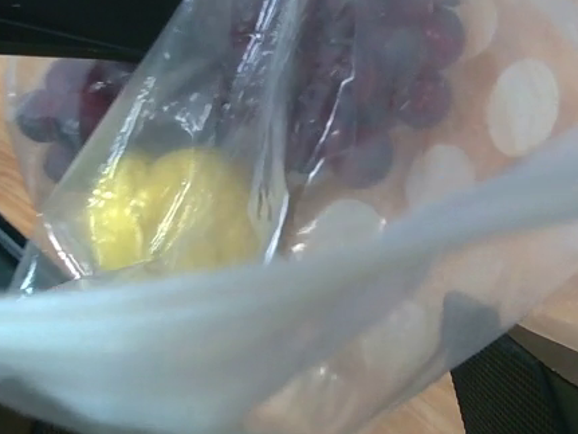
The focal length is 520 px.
Query: Bucketing x into two bins where bin 0 is the right half, which does the small yellow plastic fruit located at (173, 210) fall in, column 0 or column 1?
1: column 0
2: column 1
Result: 2
Query: If the bag located at (412, 235) were pushed a little toward the right edge of the frame, would it get farther from the centre?
1: yes
2: no
Result: 1
